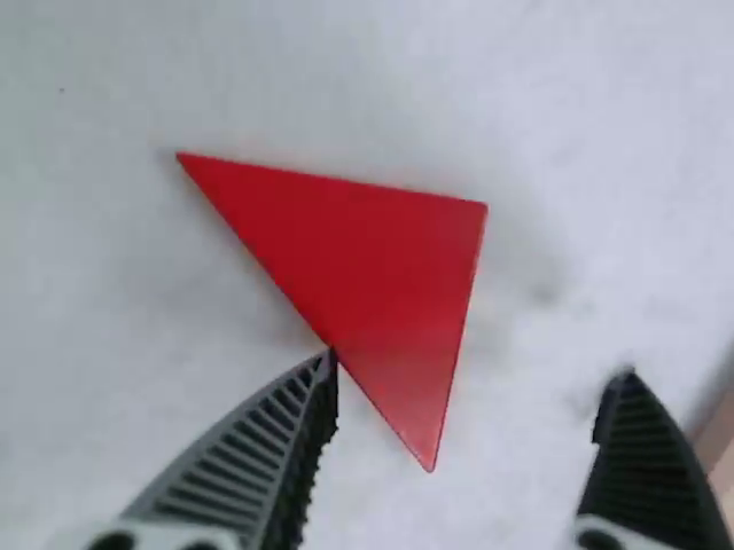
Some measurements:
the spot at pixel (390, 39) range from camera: 11.2 cm.
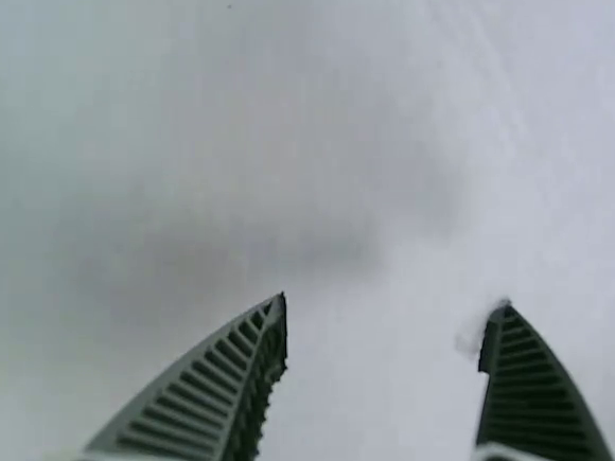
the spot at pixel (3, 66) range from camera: 14.3 cm.
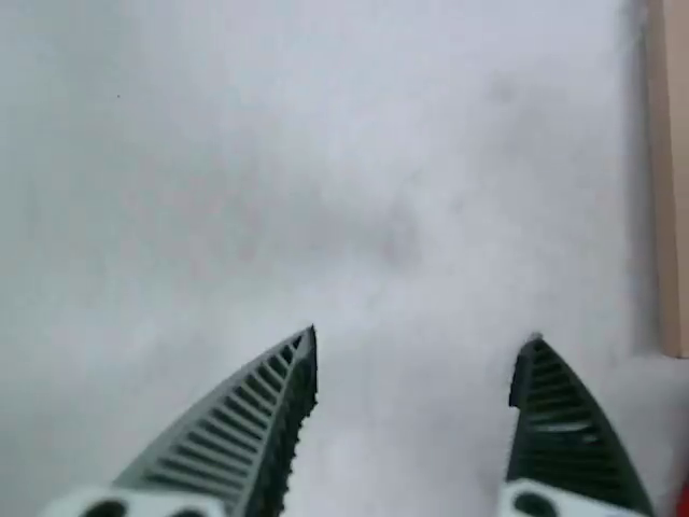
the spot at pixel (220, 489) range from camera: 8.0 cm.
